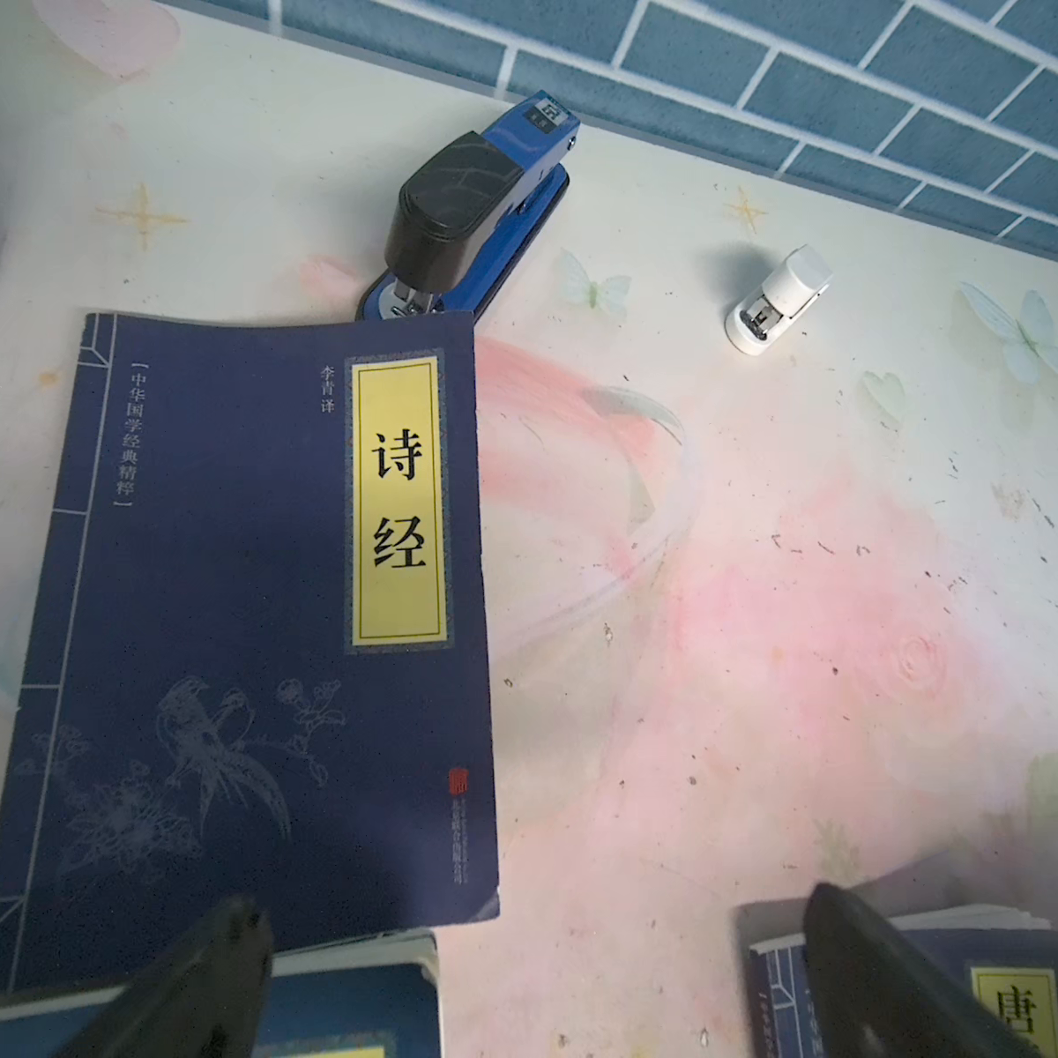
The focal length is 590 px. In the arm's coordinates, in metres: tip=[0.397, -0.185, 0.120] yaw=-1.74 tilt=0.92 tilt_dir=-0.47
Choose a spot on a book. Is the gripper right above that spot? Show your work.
Book: pixel (250, 725)
Spot straight below the gripper: (424, 868)
Offset right in the image ~ -0.053 m
Offset up in the image ~ 0.036 m
Image right, in the arm's axes = (cos(yaw), sin(yaw)) = (cos(-1.74), sin(-1.74)) = (-0.168, -0.986)
Image up, in the arm's axes = (-sin(yaw), cos(yaw)) = (0.986, -0.168)
Move = offset right * image right + offset up * image up = -0.053 * (-0.168, -0.986) + 0.036 * (0.986, -0.168) = (0.044, 0.046) m
New position = tip + move = (0.397, -0.185) + (0.044, 0.046) = (0.441, -0.139) m
Length of the move = sqrt(0.044**2 + 0.046**2) = 0.064 m
Lined up (within 0.02 m)? 0.064 >= 0.02, so no
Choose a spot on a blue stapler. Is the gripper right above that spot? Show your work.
Blue stapler: pixel (480, 196)
Spot straight below the gripper: (424, 868)
Offset right in the image ~ -0.005 m, after correcting for the viewing angle (in raw pixels, the point is right of the landing spot)
Offset up in the image ~ 0.200 m
Image right, in the arm's axes = (cos(yaw), sin(yaw)) = (cos(-1.74), sin(-1.74)) = (-0.168, -0.986)
Image up, in the arm's axes = (-sin(yaw), cos(yaw)) = (0.986, -0.168)
Move = offset right * image right + offset up * image up = -0.005 * (-0.168, -0.986) + 0.200 * (0.986, -0.168) = (0.198, -0.029) m
New position = tip + move = (0.397, -0.185) + (0.198, -0.029) = (0.595, -0.214) m
Length of the move = sqrt(0.198**2 + (-0.029)**2) = 0.200 m
Lined up (within 0.02 m)? 0.200 >= 0.02, so no
